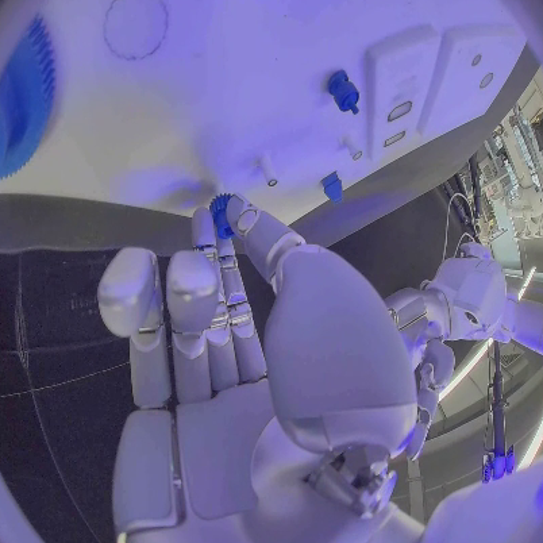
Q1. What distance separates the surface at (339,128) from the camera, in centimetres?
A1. ~12.2 cm

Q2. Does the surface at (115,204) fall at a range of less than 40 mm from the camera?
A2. no

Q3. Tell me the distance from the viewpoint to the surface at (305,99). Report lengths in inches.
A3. ~3.5 in

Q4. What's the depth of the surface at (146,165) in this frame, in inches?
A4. ~3.3 in

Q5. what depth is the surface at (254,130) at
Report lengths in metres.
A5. ~0.099 m

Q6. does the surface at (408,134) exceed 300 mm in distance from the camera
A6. no

